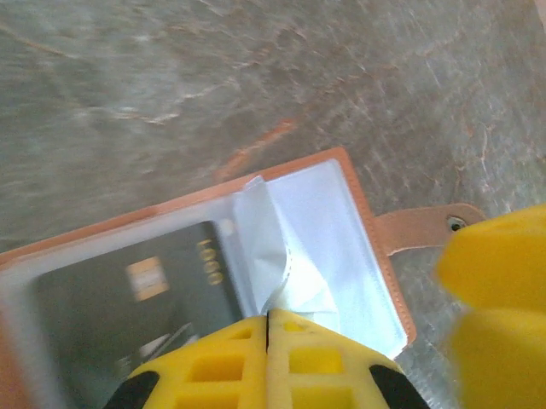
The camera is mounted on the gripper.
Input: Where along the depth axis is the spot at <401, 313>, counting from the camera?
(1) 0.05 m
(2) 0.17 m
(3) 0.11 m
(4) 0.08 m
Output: 2
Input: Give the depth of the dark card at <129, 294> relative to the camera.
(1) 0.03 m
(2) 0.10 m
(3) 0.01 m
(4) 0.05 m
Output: 2
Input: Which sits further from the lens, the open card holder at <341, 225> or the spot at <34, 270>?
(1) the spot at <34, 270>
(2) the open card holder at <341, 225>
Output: 2
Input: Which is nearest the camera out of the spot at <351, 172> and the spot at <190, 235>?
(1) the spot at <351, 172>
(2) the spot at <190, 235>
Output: 2
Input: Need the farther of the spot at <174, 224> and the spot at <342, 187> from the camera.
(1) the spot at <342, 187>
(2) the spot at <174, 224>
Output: 1
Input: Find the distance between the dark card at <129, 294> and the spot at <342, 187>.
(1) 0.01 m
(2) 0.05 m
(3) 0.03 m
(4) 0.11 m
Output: 4
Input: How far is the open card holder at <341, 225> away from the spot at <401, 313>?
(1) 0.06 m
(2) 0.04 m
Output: 1
